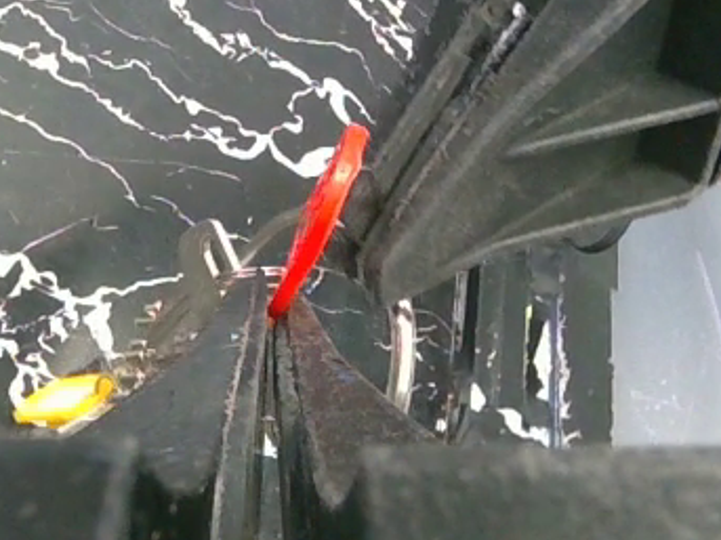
How far away from the viewer does the key at x=326, y=204 sit? 0.108 m
How far away from the viewer does the surface at x=326, y=318 sit? 0.388 m
How far away from the viewer does the surface at x=539, y=238 sit? 0.175 m
How far away from the viewer does the surface at x=36, y=349 sit? 0.292 m
How far away from the viewer does the surface at x=602, y=112 sit? 0.165 m
How far away from the viewer does the surface at x=530, y=167 sit? 0.168 m
